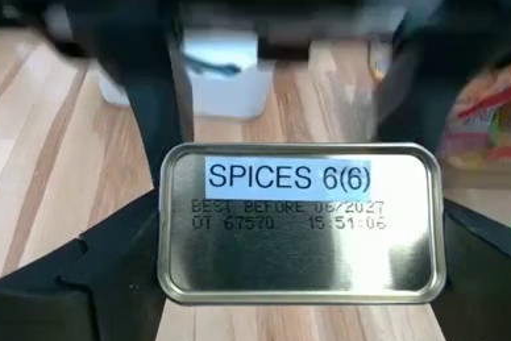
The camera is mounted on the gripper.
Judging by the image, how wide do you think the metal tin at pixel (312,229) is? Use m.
Something like 0.032 m.
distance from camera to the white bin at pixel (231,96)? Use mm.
Estimated at 436 mm.
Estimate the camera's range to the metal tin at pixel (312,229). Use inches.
Its depth is about 3.5 in.
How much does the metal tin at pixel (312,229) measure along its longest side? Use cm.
Roughly 5.7 cm at its longest.
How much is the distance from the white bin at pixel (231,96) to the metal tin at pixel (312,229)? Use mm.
Somewhere around 355 mm.
